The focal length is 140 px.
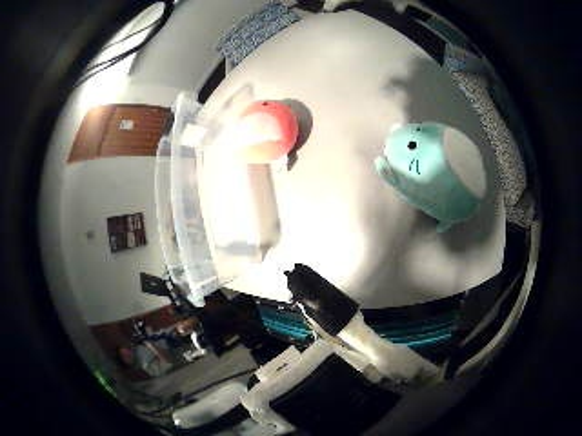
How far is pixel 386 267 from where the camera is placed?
17.7cm

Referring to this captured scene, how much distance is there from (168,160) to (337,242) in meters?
0.571

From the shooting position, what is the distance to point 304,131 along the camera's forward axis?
23.2cm

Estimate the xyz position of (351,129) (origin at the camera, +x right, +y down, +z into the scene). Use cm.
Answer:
(10.3, -13.6, 18.5)

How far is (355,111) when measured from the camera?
0.575 ft

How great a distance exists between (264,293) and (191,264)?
23.5 cm

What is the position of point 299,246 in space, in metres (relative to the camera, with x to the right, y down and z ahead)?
(0.023, 0.063, 0.266)

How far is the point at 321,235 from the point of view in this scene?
0.238 metres

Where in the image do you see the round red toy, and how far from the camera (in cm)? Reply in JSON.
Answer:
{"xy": [266, 129], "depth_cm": 17.6}

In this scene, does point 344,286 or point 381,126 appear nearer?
point 381,126

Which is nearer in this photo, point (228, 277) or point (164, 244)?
point (228, 277)

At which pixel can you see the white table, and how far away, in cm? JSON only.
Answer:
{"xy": [346, 227], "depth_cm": 21.1}

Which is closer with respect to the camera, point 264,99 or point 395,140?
point 395,140

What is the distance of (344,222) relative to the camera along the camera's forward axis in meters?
0.212

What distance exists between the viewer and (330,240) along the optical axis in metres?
0.229

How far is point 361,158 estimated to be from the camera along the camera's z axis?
0.186 m

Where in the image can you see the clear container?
(195, 227)

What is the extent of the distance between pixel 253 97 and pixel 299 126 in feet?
0.655

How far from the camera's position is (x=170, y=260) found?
32.7cm

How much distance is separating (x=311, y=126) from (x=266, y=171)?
134mm
